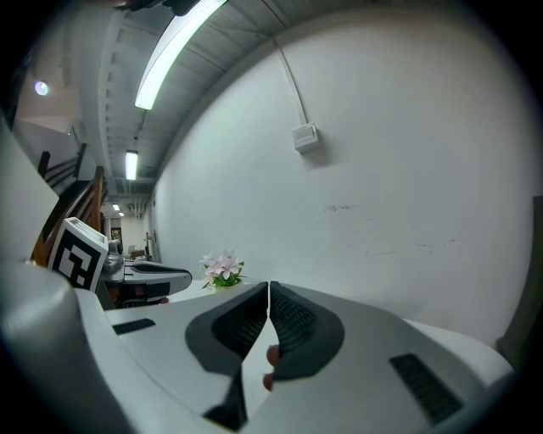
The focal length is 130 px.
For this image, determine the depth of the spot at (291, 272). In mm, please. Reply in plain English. It's roughly 467 mm from the lens.
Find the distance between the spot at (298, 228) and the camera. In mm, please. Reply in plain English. I'd estimate 452 mm.
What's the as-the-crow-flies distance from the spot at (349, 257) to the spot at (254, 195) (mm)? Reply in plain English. That's roughly 446 mm.
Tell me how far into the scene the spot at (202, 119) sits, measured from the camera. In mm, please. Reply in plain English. About 940 mm from the camera.
